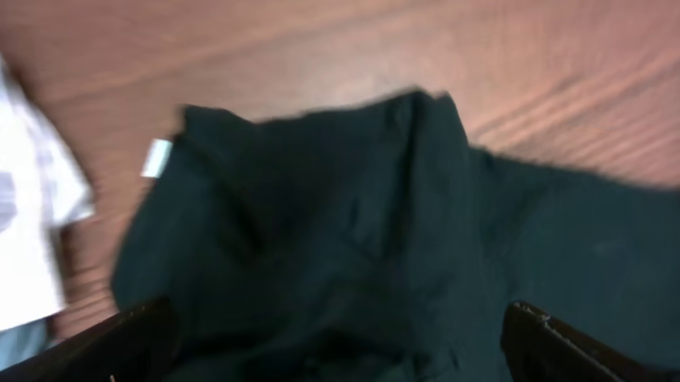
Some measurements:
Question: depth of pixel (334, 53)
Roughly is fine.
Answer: about 24 centimetres

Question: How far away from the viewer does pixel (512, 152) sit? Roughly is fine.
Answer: about 25 centimetres

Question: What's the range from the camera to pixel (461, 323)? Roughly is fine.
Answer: about 23 centimetres

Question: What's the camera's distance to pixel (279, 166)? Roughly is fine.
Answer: about 23 centimetres

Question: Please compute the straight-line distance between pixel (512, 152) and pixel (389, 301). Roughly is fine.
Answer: about 14 centimetres

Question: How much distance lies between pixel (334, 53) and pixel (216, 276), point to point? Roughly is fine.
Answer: about 17 centimetres

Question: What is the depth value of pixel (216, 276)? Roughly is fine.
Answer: about 23 centimetres

